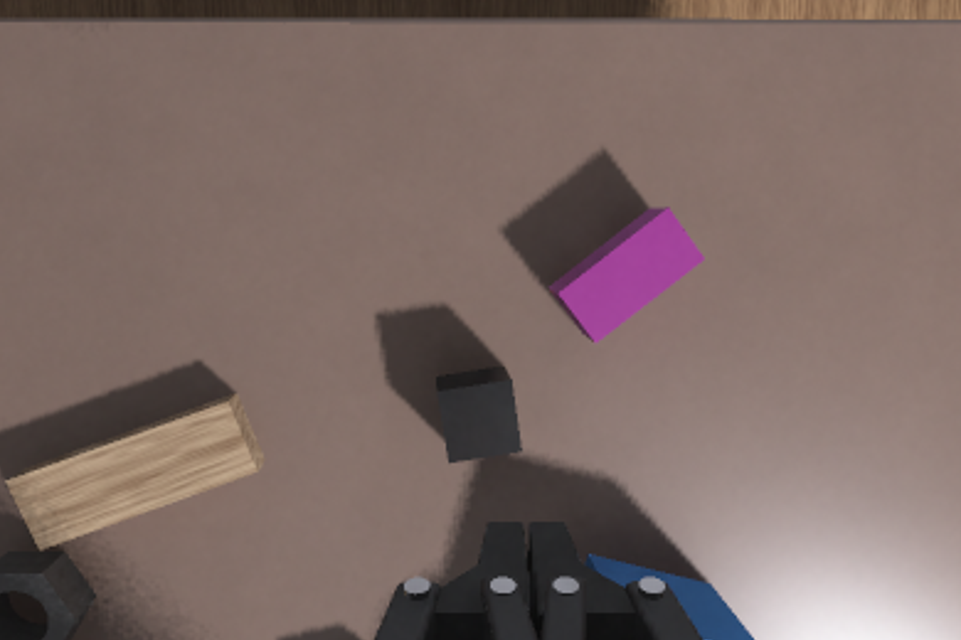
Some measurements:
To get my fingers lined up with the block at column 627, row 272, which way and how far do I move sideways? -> Approximately 46 millimeters to the right.
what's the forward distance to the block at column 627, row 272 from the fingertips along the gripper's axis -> 146 millimeters in the pointing direction.
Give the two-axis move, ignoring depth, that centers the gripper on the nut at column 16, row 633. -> Shift it 193 millimeters to the left and 117 millimeters down.
